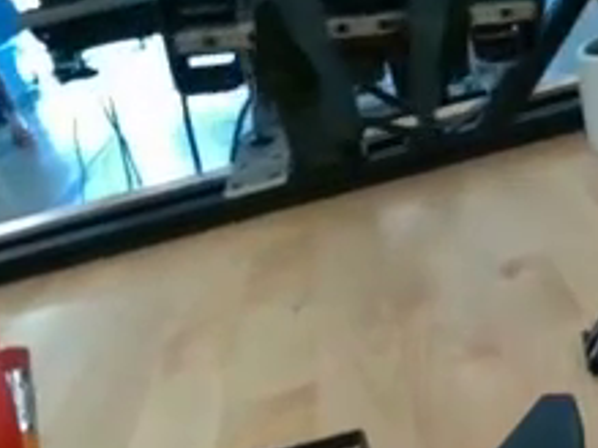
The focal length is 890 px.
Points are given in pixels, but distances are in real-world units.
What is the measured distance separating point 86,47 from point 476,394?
102.9 cm

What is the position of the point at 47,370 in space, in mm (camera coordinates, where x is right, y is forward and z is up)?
(-141, 555, -86)

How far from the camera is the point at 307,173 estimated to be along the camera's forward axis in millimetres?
697

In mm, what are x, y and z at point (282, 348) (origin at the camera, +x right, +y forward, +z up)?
(-7, 490, -67)

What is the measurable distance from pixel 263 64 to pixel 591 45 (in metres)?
0.299

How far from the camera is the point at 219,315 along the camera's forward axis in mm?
555

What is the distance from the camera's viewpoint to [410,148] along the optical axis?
0.690 meters

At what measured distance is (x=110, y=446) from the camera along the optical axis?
1.477 feet

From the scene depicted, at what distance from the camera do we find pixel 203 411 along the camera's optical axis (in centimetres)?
45.5

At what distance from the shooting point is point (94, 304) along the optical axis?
63.1cm

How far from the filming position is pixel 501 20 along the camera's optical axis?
1.440 ft

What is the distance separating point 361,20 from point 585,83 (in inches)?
9.99

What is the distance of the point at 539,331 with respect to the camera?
419 mm

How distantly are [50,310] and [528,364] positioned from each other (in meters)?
0.370

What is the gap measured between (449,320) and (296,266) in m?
0.153

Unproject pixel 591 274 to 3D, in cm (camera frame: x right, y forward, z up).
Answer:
(15.6, 45.5, -2.7)

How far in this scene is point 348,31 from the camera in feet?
1.369
